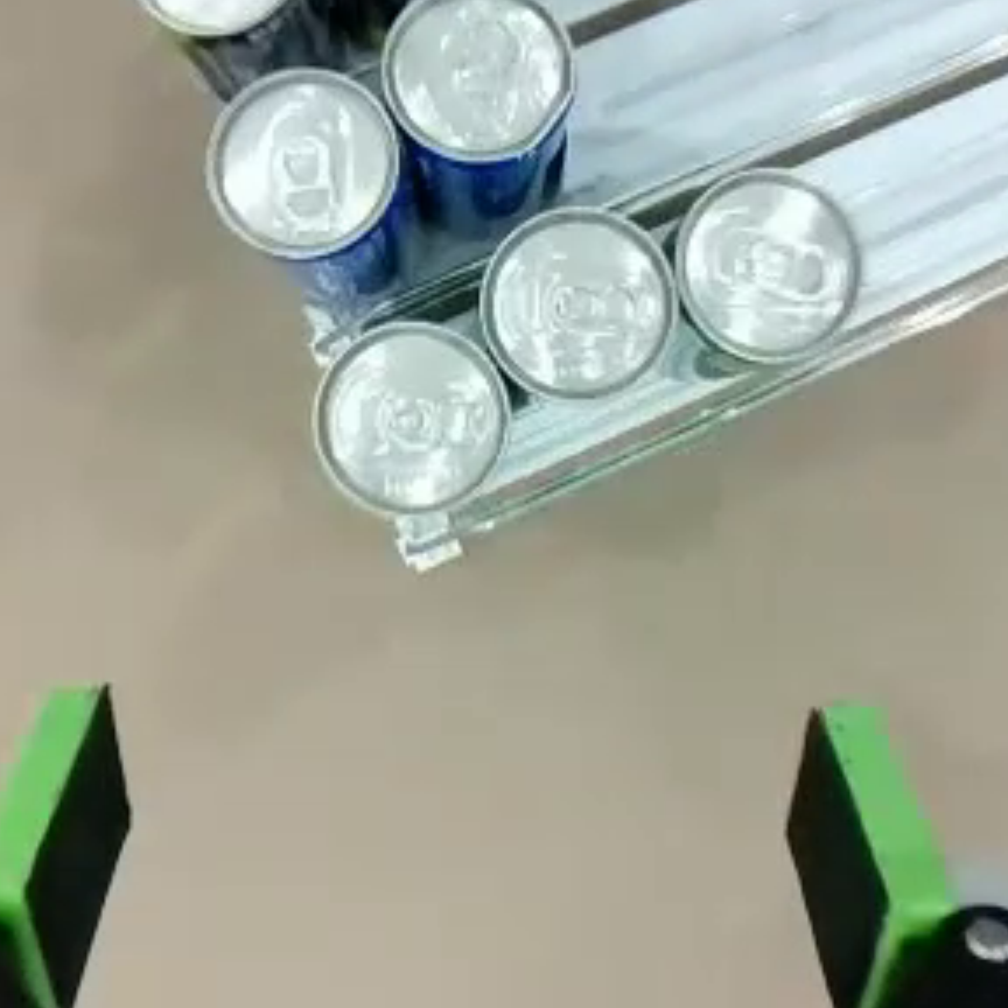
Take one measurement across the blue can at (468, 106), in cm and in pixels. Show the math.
Real size ≈ 4.7 cm
Edge pixels: (390, 106), (568, 106)
Size in the image = 568 - 390 = 178 px
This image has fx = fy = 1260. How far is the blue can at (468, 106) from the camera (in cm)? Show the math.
Depth = focal length · real size / size in the image = 1260 · 4.7 / 178 = 33.3 cm
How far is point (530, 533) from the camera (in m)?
0.47
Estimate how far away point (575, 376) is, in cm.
32.8
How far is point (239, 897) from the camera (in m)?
0.47
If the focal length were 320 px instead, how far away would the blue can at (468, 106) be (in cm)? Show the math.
Depth = focal length · real size / size in the image = 320 · 4.7 / 178 = 8.4 cm
